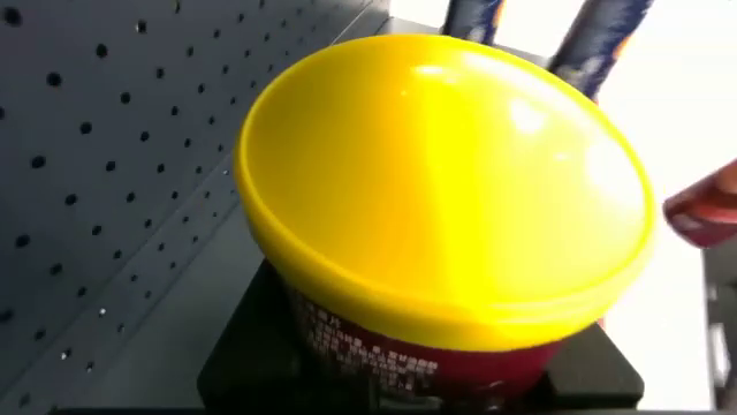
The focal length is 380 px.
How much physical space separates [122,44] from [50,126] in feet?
0.168

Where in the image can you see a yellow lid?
(448, 183)

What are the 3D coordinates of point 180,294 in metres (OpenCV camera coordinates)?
(-0.138, 0.059, 0.274)

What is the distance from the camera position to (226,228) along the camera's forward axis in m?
0.315

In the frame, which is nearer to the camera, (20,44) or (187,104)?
(20,44)

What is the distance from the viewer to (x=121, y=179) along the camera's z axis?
21.0 cm

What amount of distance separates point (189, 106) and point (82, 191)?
0.080 m

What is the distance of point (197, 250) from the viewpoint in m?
0.296

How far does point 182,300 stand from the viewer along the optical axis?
271mm

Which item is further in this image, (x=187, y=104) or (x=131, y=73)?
(x=187, y=104)

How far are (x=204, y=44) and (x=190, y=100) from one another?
0.035 m

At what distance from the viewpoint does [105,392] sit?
233 mm

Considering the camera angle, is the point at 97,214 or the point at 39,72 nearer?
the point at 39,72

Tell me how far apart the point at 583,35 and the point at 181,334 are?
46.1 centimetres

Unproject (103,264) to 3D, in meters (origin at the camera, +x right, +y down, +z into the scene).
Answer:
(-0.155, 0.030, 0.219)

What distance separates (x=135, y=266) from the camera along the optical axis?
24.2 centimetres

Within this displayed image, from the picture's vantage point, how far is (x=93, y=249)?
0.210 m

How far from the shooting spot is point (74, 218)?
0.191 metres
